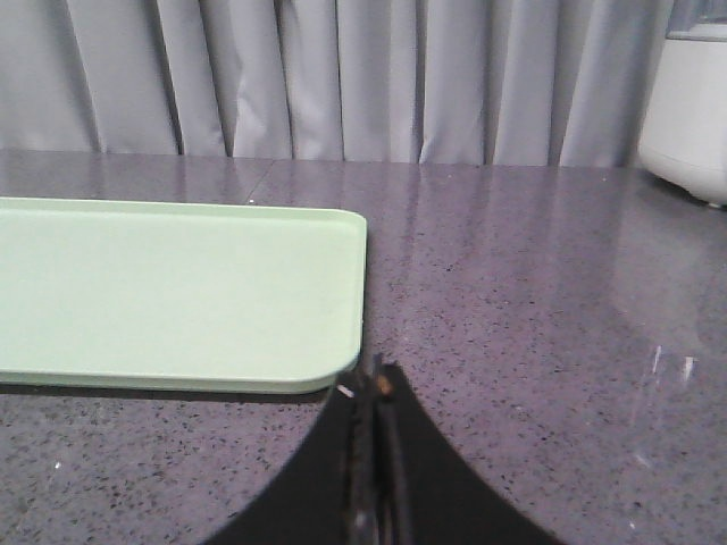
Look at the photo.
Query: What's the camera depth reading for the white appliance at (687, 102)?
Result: 57.4 cm
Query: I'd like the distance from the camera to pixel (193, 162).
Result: 72.0 cm
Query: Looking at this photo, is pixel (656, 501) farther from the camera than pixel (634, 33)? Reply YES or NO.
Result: NO
